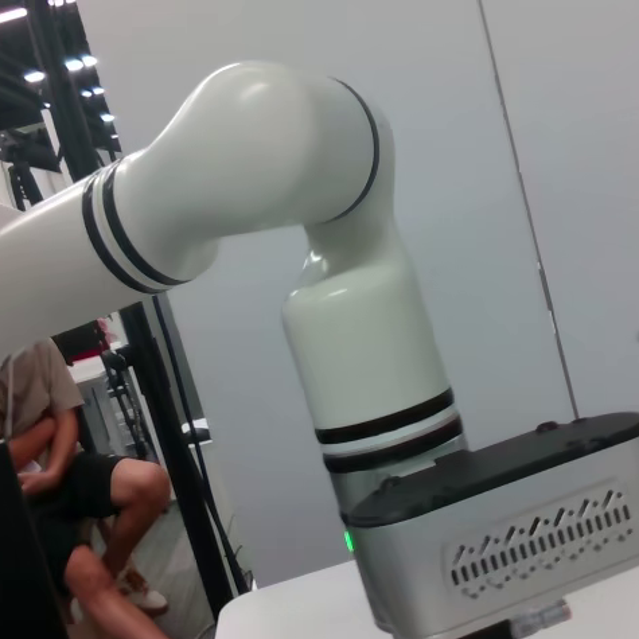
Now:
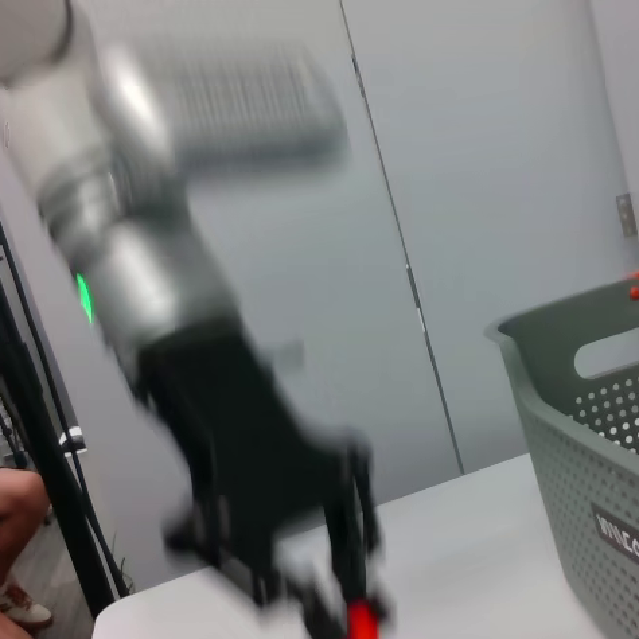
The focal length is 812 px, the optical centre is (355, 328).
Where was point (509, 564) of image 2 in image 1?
out of view
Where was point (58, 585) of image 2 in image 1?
[174, 573]
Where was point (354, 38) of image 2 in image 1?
[490, 30]
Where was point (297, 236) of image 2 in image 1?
[425, 234]
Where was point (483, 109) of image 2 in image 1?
[626, 102]
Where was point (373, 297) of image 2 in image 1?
[502, 299]
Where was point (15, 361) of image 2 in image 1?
[145, 355]
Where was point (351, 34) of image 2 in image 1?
[488, 26]
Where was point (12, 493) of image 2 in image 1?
[135, 482]
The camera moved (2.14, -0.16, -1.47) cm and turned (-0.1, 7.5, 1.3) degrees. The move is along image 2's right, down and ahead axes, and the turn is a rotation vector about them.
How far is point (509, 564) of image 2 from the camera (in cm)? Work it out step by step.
In image 1: out of view, so can't triangulate
Depth ~ 63.1 cm
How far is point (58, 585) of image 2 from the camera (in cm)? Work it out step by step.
In image 1: (174, 573)
Lens distortion: small
With the camera's turn undone = (174, 573) rotated by (0.1, -7.5, -1.3) degrees = (64, 586)
Shift in x = 64 - 58 = 6 px, too small to triangulate
Depth ~ 268.8 cm
